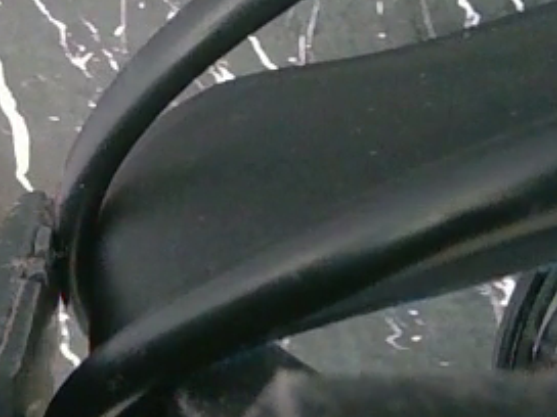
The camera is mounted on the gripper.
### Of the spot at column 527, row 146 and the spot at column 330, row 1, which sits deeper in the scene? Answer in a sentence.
Between the spot at column 527, row 146 and the spot at column 330, row 1, the one lying at greater depth is the spot at column 330, row 1.

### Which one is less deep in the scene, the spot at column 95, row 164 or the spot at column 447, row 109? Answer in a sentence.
Of the spot at column 95, row 164 and the spot at column 447, row 109, the camera is closer to the spot at column 447, row 109.

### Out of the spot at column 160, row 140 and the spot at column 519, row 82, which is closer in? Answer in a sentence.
Between the spot at column 160, row 140 and the spot at column 519, row 82, the one more in the foreground is the spot at column 519, row 82.

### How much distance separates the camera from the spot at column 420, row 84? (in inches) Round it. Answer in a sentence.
The photo places the spot at column 420, row 84 at a depth of 3 inches.

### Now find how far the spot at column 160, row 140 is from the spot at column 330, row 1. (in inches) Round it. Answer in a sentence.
The segment joining the spot at column 330, row 1 and the spot at column 160, row 140 has a length of 7 inches.

